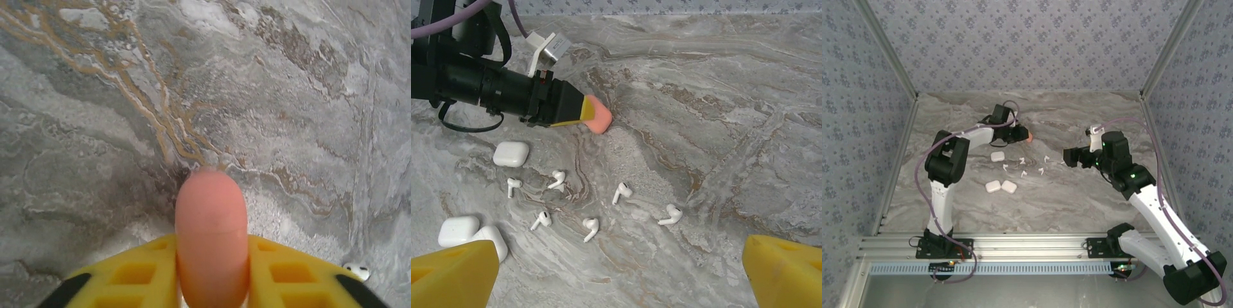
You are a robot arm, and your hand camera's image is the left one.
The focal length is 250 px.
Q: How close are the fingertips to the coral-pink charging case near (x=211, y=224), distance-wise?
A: 24 millimeters
